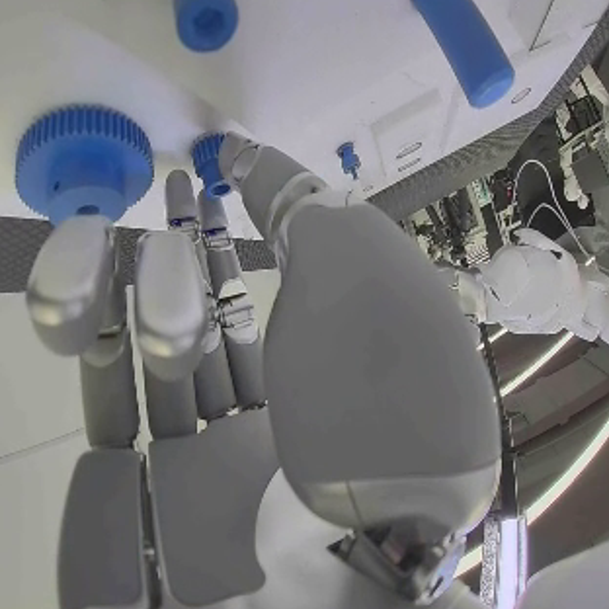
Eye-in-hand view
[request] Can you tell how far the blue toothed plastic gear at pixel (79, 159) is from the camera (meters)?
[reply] 0.068 m.
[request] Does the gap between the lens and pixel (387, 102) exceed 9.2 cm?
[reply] yes
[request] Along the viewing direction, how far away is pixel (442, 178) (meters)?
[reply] 0.414 m from the camera.
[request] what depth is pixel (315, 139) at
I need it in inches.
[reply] That's 6.0 in.
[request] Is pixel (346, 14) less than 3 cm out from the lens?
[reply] no
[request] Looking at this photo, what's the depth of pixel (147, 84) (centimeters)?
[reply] About 6.9 cm.
